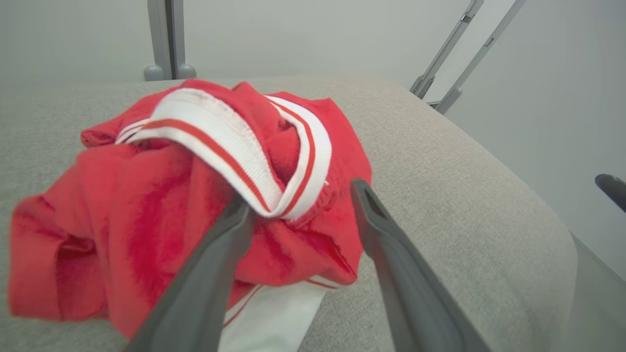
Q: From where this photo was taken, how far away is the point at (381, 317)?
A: It's 17.1 centimetres away.
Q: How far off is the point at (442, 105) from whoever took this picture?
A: Close to 119.3 centimetres.
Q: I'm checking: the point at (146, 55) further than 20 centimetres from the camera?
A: yes
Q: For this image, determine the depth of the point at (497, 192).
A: Close to 34.1 centimetres.
